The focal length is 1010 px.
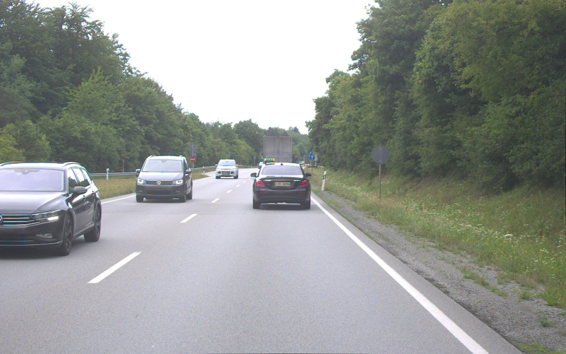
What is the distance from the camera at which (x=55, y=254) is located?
1614 centimetres

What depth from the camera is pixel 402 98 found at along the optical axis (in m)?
48.4

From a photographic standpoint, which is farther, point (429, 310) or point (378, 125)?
point (378, 125)

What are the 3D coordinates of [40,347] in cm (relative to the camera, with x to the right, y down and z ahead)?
(-195, 140, 818)

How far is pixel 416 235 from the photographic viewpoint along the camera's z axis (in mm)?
21550

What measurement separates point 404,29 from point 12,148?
32788mm

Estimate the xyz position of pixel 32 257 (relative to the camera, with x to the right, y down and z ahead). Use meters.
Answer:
(-3.85, 1.30, 15.64)

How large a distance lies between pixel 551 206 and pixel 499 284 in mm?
11420

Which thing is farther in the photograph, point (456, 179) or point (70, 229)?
point (456, 179)

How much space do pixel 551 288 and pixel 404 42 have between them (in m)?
34.3

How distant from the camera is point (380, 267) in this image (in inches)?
567

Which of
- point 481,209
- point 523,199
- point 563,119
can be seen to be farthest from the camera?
point 481,209

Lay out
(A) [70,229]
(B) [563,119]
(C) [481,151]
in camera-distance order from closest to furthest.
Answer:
1. (A) [70,229]
2. (B) [563,119]
3. (C) [481,151]

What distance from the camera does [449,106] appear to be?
37.0 metres

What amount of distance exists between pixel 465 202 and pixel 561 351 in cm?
2391

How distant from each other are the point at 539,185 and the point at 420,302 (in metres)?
16.3

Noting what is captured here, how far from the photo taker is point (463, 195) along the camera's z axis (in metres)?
34.6

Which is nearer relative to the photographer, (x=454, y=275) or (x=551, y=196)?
(x=454, y=275)

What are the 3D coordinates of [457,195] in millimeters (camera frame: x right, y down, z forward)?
(6048, 763, 34720)

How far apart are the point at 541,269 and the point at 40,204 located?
26.1 ft

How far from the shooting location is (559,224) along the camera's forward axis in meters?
21.4

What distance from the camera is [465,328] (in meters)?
9.19

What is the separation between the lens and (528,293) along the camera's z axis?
12.2 m
